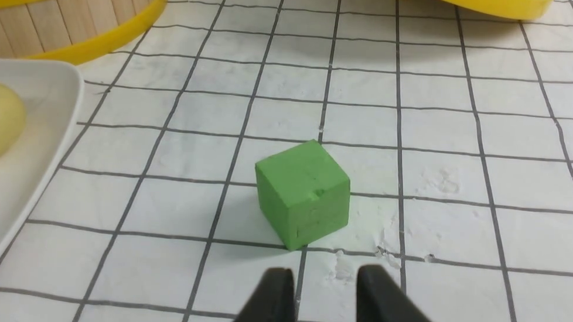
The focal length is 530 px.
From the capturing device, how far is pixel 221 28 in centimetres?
42.8

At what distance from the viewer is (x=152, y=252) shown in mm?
266

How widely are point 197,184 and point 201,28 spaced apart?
0.174 meters

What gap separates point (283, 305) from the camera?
0.320 ft

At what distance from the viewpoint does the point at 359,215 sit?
281 millimetres

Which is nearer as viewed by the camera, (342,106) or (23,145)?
(23,145)

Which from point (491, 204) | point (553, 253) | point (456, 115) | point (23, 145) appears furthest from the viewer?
point (456, 115)

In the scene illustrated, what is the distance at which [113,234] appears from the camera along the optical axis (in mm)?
275

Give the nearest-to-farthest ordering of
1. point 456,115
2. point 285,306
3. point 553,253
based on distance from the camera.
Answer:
point 285,306 < point 553,253 < point 456,115

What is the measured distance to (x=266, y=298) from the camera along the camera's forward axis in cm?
9.8

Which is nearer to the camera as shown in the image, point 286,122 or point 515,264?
point 515,264

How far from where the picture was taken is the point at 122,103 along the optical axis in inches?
13.97

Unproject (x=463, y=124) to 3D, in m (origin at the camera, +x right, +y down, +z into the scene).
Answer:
(0.113, -0.023, 0.337)

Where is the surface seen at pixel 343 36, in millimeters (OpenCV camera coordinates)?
(45, -98, 419)

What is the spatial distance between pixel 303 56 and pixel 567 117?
0.185 metres

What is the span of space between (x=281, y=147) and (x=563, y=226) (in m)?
0.161

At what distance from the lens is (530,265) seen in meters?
0.256

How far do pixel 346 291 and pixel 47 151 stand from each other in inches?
7.25

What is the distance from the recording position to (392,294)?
3.88 inches

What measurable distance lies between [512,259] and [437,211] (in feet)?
0.145

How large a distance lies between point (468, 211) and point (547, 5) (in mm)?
216

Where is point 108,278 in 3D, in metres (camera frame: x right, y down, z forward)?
(-0.085, 0.056, 0.255)
